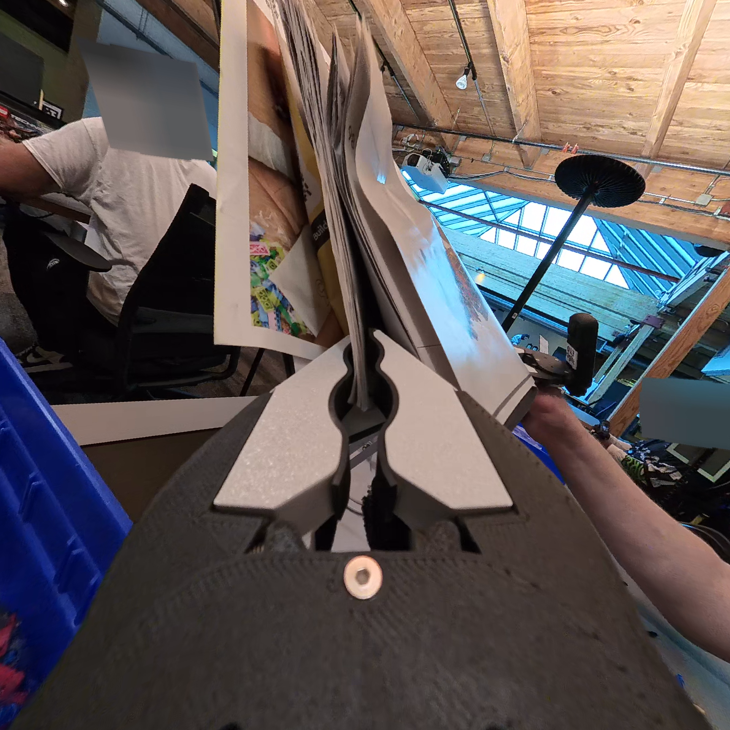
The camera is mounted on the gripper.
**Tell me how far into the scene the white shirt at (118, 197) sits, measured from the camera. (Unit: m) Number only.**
0.868

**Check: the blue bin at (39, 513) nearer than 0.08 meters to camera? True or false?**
False

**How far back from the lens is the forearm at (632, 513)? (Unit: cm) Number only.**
42.3

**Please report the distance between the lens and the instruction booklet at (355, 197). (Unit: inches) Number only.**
5.3

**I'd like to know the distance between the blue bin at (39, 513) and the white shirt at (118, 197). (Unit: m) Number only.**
1.049

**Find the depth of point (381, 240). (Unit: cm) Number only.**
14.6

